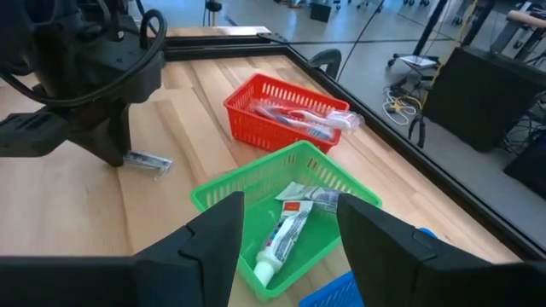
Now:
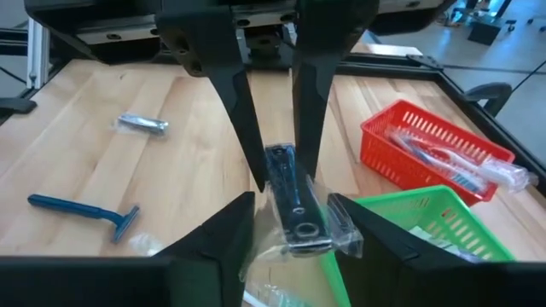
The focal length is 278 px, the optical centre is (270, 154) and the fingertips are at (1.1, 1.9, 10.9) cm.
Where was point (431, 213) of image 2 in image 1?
[299, 167]
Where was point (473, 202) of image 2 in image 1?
[328, 148]
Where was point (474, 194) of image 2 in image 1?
[326, 142]
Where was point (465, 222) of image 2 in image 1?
[325, 167]
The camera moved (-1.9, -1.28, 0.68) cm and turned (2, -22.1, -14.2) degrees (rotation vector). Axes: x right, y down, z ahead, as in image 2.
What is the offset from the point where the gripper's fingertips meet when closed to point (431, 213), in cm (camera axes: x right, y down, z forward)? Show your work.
Same point in image 1: (299, 167)
Lens distortion: small, but the point shifts too little to triangulate reliably
Estimated depth ≈ 28.8 cm
Right of the camera = (x − centre x) × depth ÷ focal length = (431 − 270) × 28.8 ÷ 278 = 16.7 cm
Down from the camera = (y − centre y) × depth ÷ focal length = (213 − 154) × 28.8 ÷ 278 = 6.1 cm
From the fingertips = (right, down, depth) − fingertips = (16.7, 6.1, 28.8) − (1.1, 1.9, 10.9) = (15.6, 4.2, 17.9) cm
Would closing now pinch that exact spot? no
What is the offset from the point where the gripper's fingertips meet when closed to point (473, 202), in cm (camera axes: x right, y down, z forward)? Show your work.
Same point in image 1: (328, 148)
Lens distortion: small, but the point shifts too little to triangulate reliably
Estimated depth ≈ 28.0 cm
Right of the camera ≈ 20.7 cm
Down from the camera ≈ 4.9 cm
From the fingertips = (right, down, depth) − fingertips = (20.7, 4.9, 28.0) − (1.1, 1.9, 10.9) = (19.6, 3.0, 17.1) cm
Would closing now pinch that exact spot? no
